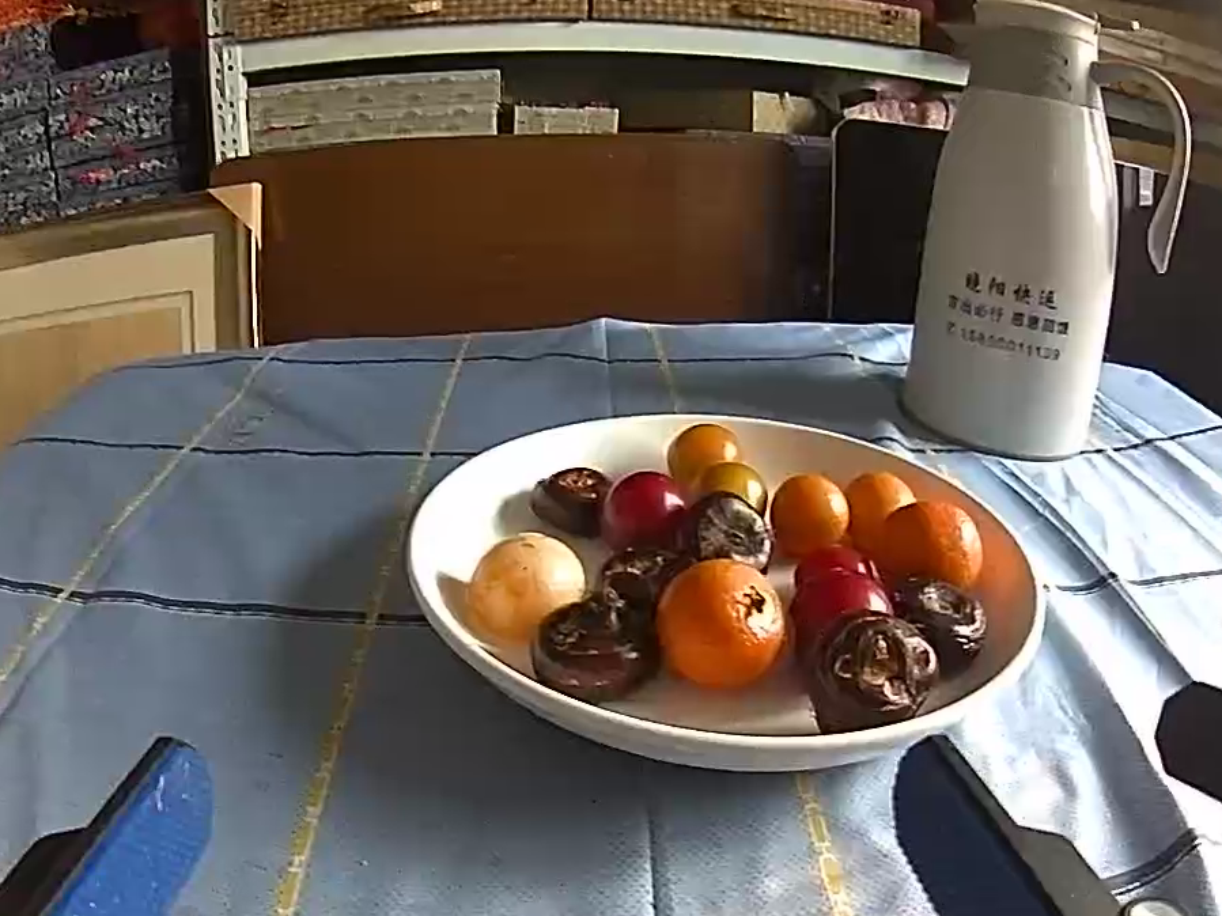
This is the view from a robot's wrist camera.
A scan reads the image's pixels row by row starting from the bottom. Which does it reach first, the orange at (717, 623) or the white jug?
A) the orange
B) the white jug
A)
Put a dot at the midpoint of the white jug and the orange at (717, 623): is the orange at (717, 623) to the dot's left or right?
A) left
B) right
A)
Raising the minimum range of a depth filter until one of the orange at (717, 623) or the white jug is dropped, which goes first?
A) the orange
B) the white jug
A)
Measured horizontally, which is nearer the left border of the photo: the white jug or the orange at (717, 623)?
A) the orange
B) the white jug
A)
